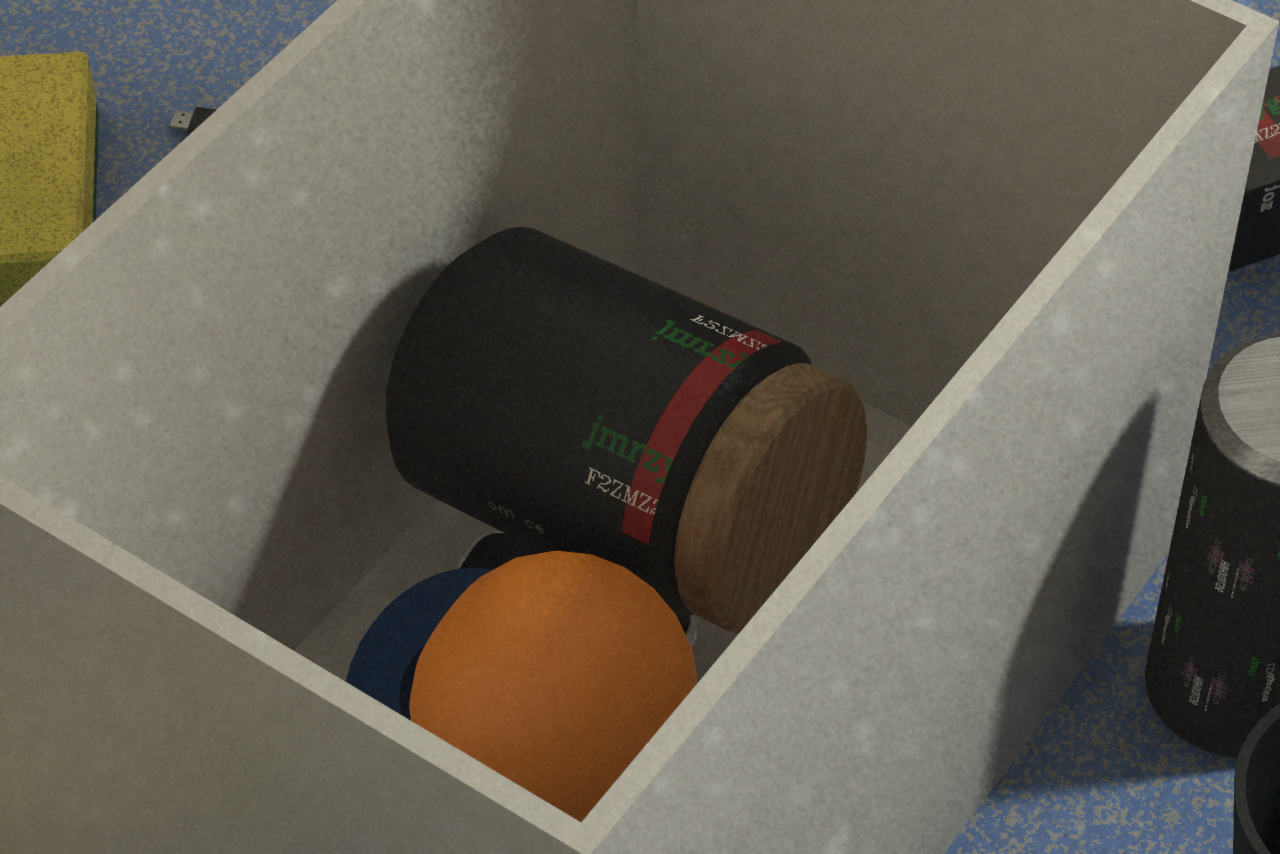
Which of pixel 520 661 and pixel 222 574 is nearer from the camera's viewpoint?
pixel 520 661

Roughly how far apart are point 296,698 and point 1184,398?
323 mm

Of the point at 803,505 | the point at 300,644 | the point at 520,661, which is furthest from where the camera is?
the point at 300,644

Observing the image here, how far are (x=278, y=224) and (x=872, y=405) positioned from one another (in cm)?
25.1

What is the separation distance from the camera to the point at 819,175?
95.9cm

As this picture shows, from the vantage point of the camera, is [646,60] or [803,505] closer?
[803,505]

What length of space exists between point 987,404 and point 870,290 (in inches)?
9.05

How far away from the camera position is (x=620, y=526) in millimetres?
860

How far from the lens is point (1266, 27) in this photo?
815 millimetres

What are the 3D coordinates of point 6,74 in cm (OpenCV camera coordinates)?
(-21.1, -11.7, 107.7)

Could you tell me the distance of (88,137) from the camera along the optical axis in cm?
106.9

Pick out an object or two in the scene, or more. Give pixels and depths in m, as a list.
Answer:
- jar [621,423]: 0.857 m

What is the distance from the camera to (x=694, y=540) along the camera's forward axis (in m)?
0.851

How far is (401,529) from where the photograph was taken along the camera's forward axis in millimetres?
985

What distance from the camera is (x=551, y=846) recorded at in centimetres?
66.8

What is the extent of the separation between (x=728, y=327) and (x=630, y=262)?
0.551 feet

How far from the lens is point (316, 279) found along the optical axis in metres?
0.868

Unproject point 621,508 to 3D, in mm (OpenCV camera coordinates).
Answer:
(-5, 22, 858)
